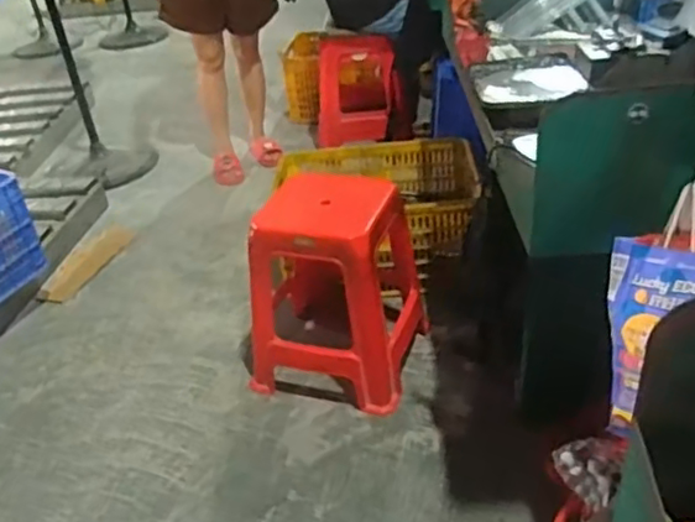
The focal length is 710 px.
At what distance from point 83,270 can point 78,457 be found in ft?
2.83

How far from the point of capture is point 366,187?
1619 millimetres

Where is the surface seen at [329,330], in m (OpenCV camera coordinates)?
(-0.051, 0.197, 2.004)

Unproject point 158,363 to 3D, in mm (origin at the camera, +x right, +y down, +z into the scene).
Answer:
(-512, 277, 1928)

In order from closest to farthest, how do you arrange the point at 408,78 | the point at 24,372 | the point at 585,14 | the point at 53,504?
the point at 53,504, the point at 585,14, the point at 24,372, the point at 408,78

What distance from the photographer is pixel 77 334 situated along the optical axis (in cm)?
207.0

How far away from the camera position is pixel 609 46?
4.460ft

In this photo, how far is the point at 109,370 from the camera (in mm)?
1938

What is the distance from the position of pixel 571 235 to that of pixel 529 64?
644 mm

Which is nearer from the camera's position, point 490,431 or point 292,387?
point 490,431

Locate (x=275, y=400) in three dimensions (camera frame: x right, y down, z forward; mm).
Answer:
(-179, 344, 1755)

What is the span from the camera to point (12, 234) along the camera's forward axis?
1956mm

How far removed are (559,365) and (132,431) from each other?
1004 millimetres

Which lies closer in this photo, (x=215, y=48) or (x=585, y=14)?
(x=585, y=14)

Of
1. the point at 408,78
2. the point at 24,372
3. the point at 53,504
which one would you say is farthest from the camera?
the point at 408,78

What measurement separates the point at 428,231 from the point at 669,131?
107.9cm

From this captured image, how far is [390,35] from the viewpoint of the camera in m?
2.55

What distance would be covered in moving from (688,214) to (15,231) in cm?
170.7

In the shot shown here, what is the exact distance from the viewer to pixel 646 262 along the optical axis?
0.94 m

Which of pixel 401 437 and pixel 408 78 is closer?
pixel 401 437

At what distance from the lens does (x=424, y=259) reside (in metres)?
1.99

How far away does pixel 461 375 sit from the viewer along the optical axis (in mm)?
1747

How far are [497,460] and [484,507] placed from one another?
0.12m
